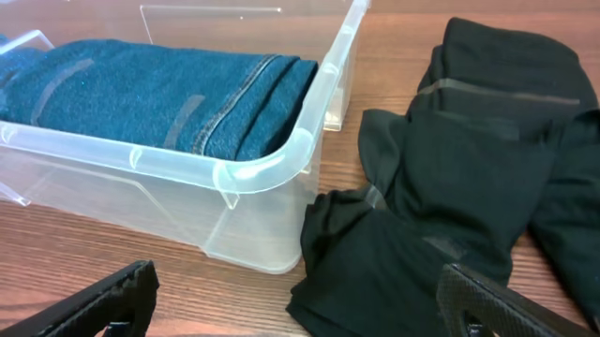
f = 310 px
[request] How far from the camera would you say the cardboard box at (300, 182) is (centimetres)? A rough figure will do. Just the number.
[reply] Not visible
[request] What's the depth of the black garment at (469, 178) in this frame (centimetres)? A rough figure will do. Just the number.
[reply] 21
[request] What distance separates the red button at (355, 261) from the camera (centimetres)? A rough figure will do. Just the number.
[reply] Not in this picture
